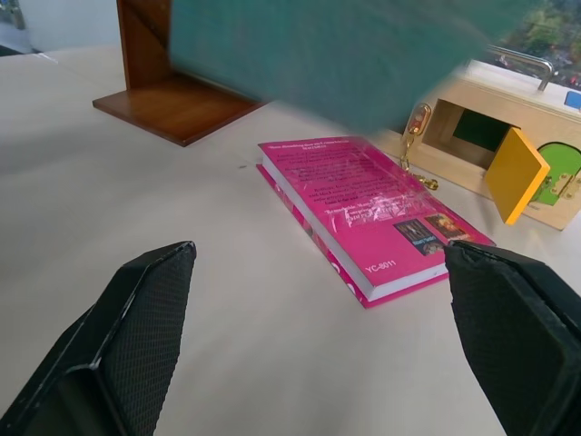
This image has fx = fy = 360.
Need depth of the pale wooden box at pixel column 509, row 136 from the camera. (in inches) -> About 15 in from the camera.
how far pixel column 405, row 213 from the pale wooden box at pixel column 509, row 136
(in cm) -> About 16 cm, straight-line.
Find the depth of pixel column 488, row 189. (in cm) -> Its depth is about 44 cm.
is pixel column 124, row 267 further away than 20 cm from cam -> No.
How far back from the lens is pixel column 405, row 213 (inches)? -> It's about 14 in away.
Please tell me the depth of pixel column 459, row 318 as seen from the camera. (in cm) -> That's 9 cm.
